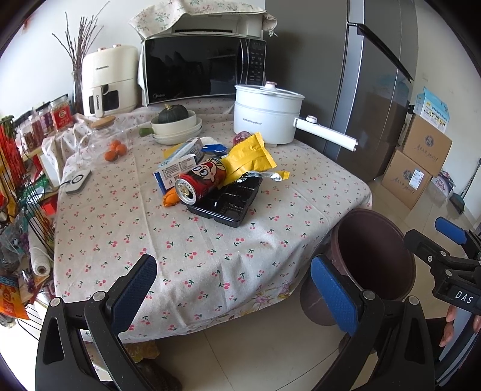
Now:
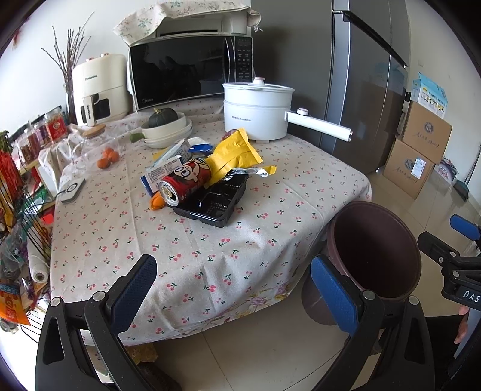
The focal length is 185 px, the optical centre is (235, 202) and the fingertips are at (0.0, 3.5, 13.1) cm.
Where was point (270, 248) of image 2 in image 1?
[282, 249]
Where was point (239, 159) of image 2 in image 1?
[254, 162]
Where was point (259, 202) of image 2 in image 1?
[271, 205]
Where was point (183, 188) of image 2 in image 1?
[201, 187]
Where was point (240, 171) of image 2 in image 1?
[254, 174]
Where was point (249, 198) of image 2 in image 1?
[261, 200]
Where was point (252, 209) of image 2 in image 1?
[265, 211]
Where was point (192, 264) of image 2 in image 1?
[209, 262]
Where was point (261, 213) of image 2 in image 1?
[274, 216]
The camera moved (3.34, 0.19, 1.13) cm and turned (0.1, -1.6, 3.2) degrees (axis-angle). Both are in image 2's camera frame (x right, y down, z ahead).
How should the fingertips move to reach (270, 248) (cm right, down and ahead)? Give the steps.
Same point in image 1: (282, 249)
Lens distortion: too large to triangulate
Estimated depth ≈ 25.7 cm
Right of the camera ≈ 5.1 cm
Down from the camera ≈ 6.6 cm
Offset = (right, down, depth) - fingertips = (5.1, 6.6, 25.7) - (0.0, 3.5, 13.1) = (5.1, 3.1, 12.6) cm
Between the fingers? no
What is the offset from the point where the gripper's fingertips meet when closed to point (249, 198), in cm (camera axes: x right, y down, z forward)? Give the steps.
Same point in image 1: (261, 200)
Lens distortion: small
With the camera's turn undone = (261, 200) rotated by (-0.1, 1.6, -3.2) degrees = (266, 199)
Parallax in x = 266 - 249 = 17 px
Pixels from centre = 266 - 235 = 31 px
Depth = (focal length * move right - pixels from centre * move ahead) / parallax = (185 * 3.34 - 31 * 1.13) / 17 = (617.9 - 35.03) / 17 = 582.87 / 17 = 34.3 cm
Right of the camera = (x - centre x) * depth / focal length = (249 - 235) * 34.3 / 185 = 2.6 cm
Down from the camera = (y - centre y) * depth / focal length = (198 - 202) * 34.3 / 185 = -0.7 cm
Offset = (right, down, depth) - fingertips = (2.6, -0.7, 34.3) - (0.0, 3.5, 13.1) = (2.6, -4.2, 21.2) cm
Between the fingers? no
